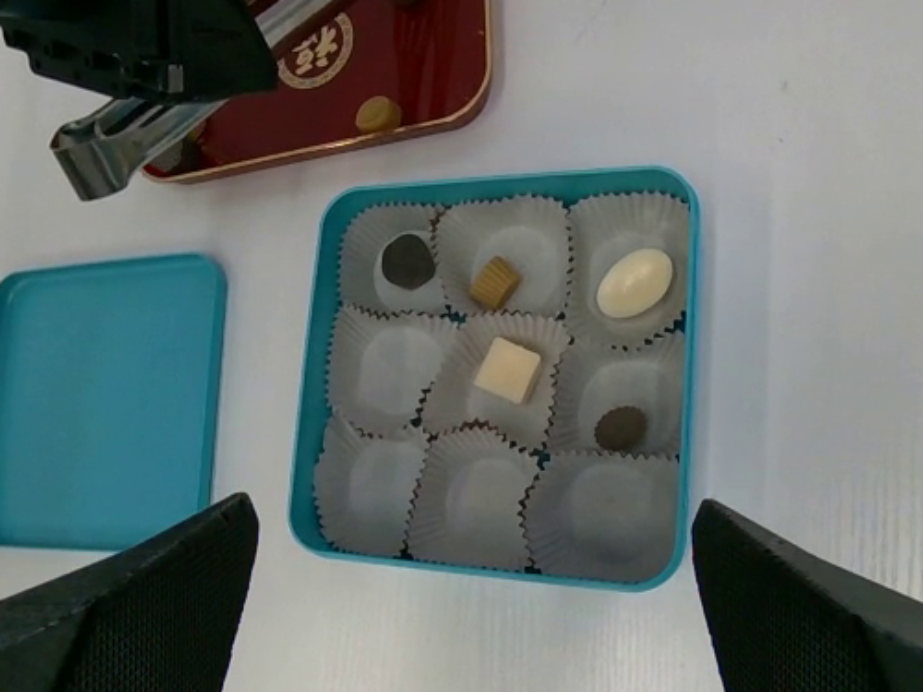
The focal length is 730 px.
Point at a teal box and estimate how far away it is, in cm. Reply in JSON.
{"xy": [569, 187], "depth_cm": 34.1}
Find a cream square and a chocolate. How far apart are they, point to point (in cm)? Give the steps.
Cream square: pixel (508, 371), depth ~ 36.0 cm
Chocolate: pixel (410, 268), depth ~ 38.9 cm
Difference across the image ~ 7.8 cm
Depth difference = 38.9 - 36.0 = 2.9 cm
Distance = sqrt(difference across the image**2 + depth difference**2) = sqrt(7.8**2 + 2.9**2) = 8.3 cm
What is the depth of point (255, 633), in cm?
40.6
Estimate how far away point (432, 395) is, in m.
0.358
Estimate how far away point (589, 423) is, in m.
0.356
